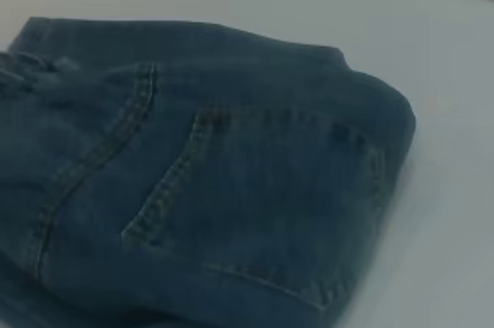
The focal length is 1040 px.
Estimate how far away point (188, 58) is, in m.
0.641
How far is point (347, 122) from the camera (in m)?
0.571
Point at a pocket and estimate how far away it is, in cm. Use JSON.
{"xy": [270, 195], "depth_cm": 54.2}
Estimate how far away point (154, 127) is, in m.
0.561
